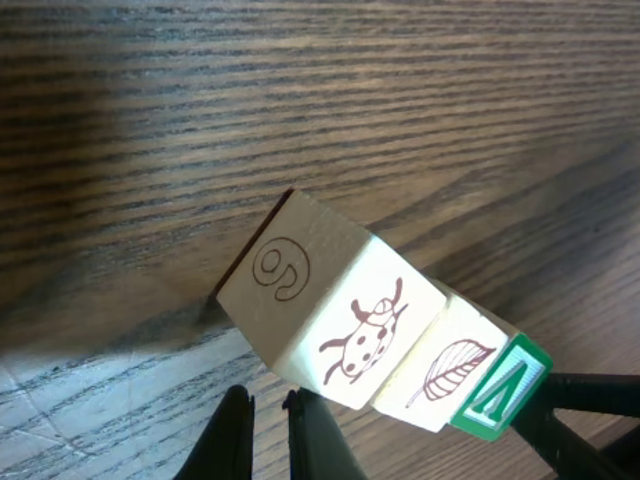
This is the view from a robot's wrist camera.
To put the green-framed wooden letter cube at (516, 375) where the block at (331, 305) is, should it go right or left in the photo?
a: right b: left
b
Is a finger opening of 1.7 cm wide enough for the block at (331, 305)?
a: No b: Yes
a
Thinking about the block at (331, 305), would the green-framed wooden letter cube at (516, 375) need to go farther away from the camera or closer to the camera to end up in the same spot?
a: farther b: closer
b
